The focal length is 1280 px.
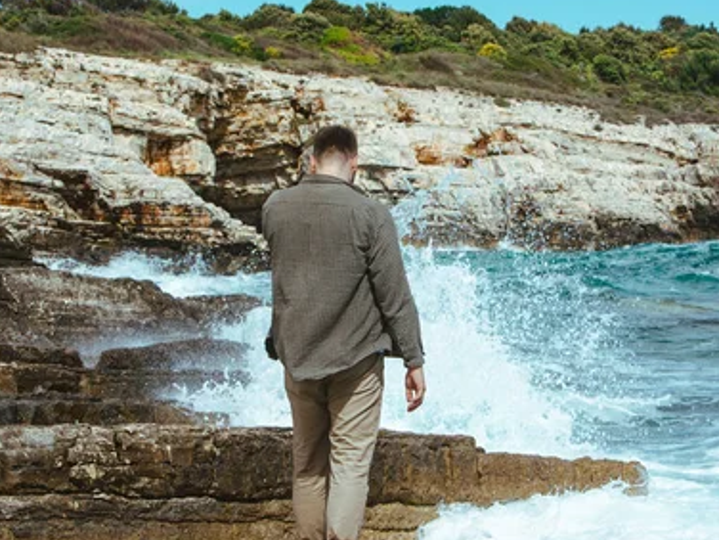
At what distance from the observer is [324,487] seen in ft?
16.1

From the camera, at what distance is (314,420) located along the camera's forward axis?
15.9 ft

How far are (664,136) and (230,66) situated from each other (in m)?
14.5

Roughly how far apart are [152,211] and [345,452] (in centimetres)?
2106

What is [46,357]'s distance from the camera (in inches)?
384

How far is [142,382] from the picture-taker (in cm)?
973

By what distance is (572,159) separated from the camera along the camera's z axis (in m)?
38.4

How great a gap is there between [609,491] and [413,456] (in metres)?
1.54

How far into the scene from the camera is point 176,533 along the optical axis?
626cm

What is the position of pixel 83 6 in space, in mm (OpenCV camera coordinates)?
(-10864, -10335, 50942)

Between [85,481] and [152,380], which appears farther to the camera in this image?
[152,380]

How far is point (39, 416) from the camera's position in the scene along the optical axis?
24.4ft

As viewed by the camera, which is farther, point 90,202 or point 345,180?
point 90,202

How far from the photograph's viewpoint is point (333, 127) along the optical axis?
5.04 m

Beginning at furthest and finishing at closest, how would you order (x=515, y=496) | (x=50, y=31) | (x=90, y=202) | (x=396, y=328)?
(x=50, y=31), (x=90, y=202), (x=515, y=496), (x=396, y=328)

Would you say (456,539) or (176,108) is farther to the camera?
(176,108)

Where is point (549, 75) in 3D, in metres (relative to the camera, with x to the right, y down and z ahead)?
(7.93, -8.09, 53.36)

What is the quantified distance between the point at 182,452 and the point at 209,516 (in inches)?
13.5

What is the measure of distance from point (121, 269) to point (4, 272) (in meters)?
8.69

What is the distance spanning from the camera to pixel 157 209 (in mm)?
25428

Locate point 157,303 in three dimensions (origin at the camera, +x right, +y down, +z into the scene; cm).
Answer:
(-229, 38, 1457)

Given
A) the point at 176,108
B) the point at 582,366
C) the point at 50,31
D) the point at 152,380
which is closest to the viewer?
the point at 152,380

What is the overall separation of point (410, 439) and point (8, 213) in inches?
673
